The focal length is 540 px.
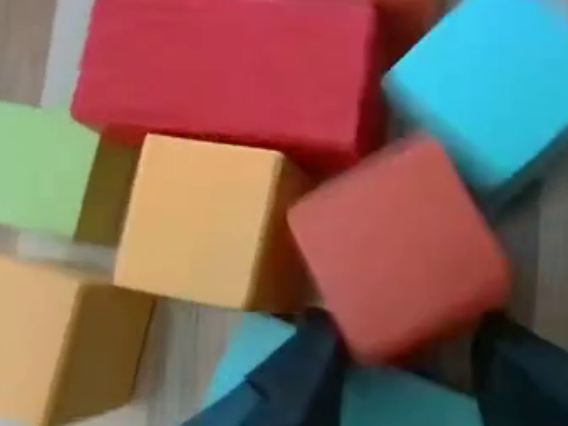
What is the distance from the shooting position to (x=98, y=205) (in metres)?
0.120

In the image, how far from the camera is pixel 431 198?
0.084m

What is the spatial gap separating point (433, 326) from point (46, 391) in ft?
0.234

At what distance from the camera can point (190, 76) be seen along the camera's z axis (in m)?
0.102

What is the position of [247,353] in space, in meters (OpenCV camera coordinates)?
(-0.006, 0.025, 0.097)

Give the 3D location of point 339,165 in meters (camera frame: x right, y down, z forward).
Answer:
(0.010, -0.009, 0.098)

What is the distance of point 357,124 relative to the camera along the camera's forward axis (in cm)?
9.1

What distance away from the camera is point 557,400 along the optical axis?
0.209 feet

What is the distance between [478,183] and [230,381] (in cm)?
5.5

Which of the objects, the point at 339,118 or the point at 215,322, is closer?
the point at 339,118

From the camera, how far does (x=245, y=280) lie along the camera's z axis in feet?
0.299

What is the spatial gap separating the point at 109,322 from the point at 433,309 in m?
0.068

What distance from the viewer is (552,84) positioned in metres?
0.085

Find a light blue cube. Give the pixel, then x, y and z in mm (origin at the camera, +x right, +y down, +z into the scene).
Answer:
[505, 79], at (36, -22, 86)

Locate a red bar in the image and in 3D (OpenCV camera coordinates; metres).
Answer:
(233, 69), at (-0.009, -0.025, 0.100)

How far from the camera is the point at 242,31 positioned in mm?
101

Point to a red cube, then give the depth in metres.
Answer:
(401, 250), 0.083 metres

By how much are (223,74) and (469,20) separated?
4.4 cm

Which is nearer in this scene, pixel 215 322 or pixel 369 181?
pixel 369 181
